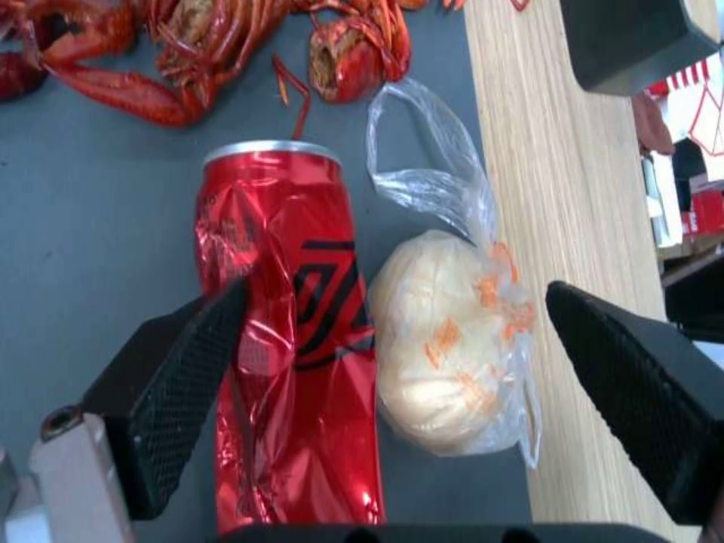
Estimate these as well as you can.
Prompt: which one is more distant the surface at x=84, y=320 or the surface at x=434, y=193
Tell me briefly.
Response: Farther: the surface at x=434, y=193

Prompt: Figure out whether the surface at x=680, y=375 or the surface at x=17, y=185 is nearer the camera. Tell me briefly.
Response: Closer: the surface at x=680, y=375

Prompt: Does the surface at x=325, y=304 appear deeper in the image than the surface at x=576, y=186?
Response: No

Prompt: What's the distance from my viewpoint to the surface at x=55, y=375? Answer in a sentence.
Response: The camera is 13.2 centimetres from the surface at x=55, y=375.

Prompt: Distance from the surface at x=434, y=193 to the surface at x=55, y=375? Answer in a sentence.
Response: It's about 18.2 centimetres.

